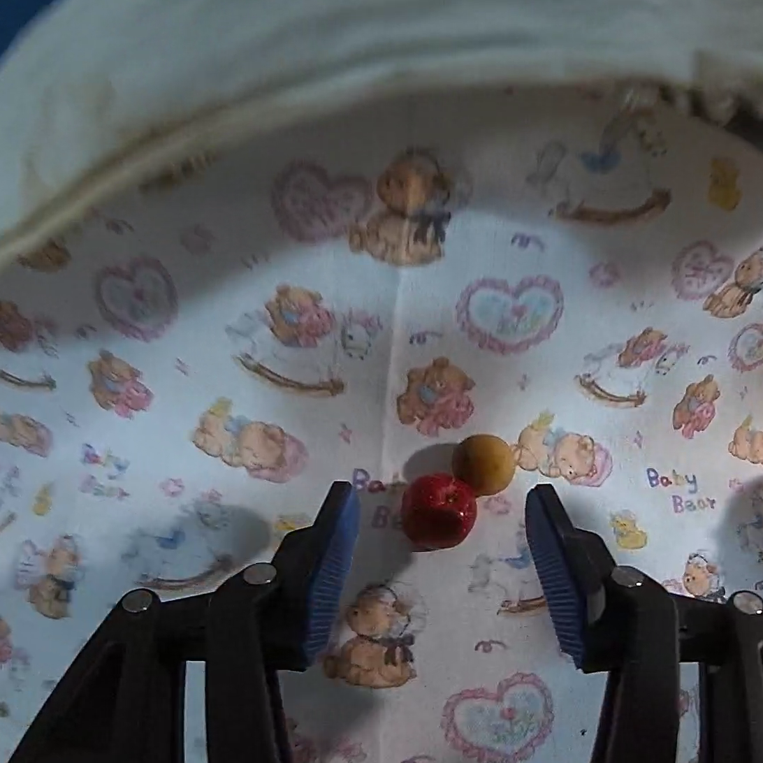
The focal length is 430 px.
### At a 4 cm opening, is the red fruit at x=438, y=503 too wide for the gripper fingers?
no

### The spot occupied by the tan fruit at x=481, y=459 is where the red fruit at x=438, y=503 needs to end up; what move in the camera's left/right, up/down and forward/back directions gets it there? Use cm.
right 1.6 cm, then up 1.2 cm, then forward 1.5 cm

